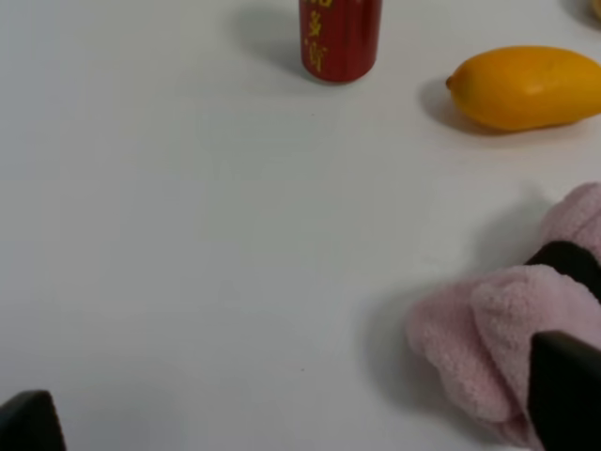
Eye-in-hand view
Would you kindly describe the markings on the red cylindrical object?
It has gold-yellow characters running down its side.

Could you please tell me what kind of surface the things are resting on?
A plain, pale, smooth surface.

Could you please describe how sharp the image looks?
Slightly soft and blurry.

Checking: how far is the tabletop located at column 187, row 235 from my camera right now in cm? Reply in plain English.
The distance between the camera and the tabletop located at column 187, row 235 comes out to 38.8cm.

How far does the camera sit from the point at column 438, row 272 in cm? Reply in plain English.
The depth of the point at column 438, row 272 is 36.2cm.

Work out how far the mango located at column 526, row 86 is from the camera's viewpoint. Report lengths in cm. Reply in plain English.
The camera sees the mango located at column 526, row 86 at a depth of 38.3cm.

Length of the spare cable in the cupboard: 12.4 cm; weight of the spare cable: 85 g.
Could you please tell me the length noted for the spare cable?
The spare cable's noted length is 12.4 cm.

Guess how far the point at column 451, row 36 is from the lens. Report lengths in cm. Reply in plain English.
From the viewpoint of this photo, the point at column 451, row 36 is 50.7cm away.

